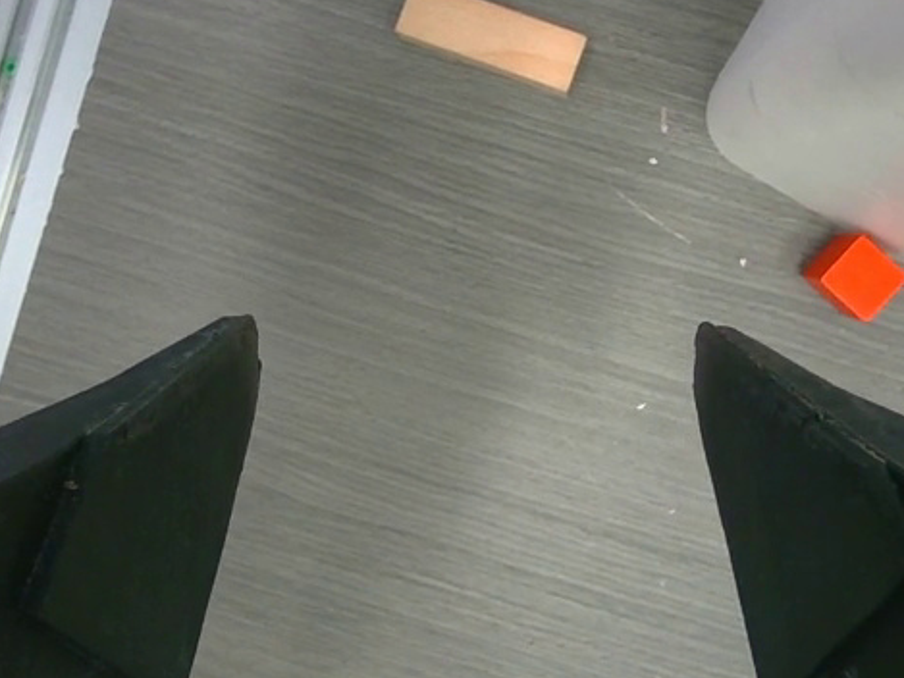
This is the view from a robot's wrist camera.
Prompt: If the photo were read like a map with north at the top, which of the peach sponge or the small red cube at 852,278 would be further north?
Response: The peach sponge.

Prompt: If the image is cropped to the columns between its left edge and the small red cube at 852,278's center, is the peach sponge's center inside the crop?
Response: Yes.

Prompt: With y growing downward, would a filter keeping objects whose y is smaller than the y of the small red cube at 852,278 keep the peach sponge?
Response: Yes.

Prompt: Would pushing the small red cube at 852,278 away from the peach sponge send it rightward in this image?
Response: Yes.

